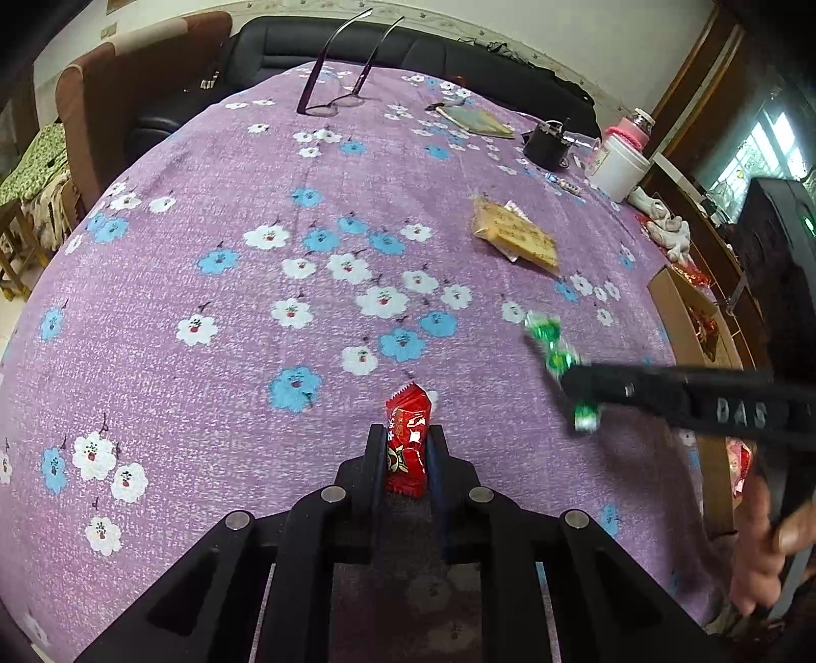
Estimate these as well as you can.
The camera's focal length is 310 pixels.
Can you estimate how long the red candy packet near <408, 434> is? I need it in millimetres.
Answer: Maybe 44mm.
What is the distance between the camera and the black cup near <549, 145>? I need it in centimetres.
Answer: The depth is 33.4cm.
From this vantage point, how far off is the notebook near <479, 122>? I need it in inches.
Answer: I'd say 14.8in.
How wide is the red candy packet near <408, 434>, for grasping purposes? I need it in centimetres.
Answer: Something like 1.4cm.
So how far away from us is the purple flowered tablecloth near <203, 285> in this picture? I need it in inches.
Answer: Around 5.5in.
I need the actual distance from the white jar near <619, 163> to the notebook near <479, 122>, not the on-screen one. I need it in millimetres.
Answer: It comes to 241mm.
